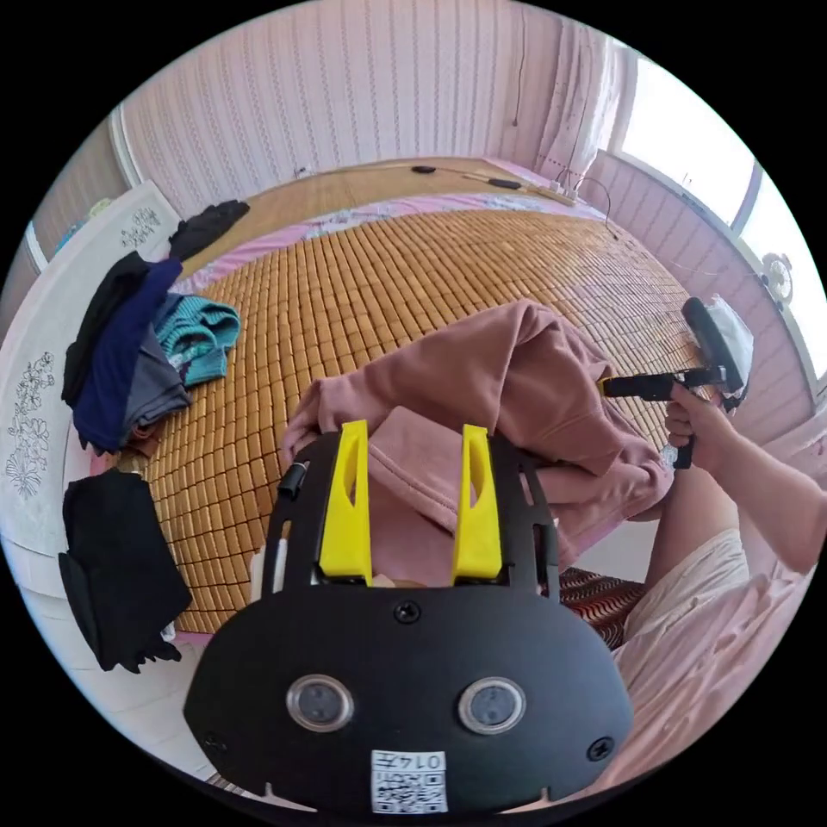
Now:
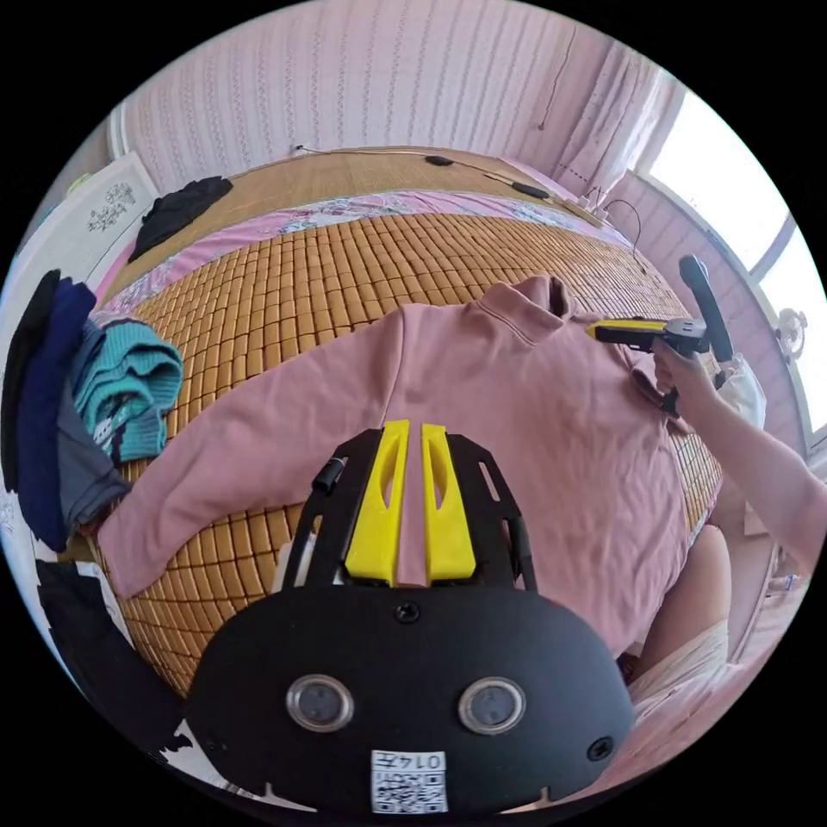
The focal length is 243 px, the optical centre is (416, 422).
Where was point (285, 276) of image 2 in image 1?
[310, 269]
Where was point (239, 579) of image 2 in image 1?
[273, 444]
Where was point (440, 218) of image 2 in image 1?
[422, 216]
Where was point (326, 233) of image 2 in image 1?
[336, 237]
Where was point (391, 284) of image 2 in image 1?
[385, 264]
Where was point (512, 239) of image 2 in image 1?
[480, 224]
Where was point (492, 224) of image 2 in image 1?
[464, 215]
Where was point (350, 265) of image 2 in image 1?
[355, 256]
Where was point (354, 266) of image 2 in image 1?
[358, 256]
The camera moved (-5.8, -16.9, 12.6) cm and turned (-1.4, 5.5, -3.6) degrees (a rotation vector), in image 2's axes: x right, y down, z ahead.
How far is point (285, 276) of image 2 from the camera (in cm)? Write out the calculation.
In image 1: (310, 269)
Lens distortion: too large to triangulate
Depth: about 36.4 cm
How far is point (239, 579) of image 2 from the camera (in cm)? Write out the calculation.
In image 1: (273, 444)
Lens distortion: too large to triangulate
Depth: about 20.0 cm
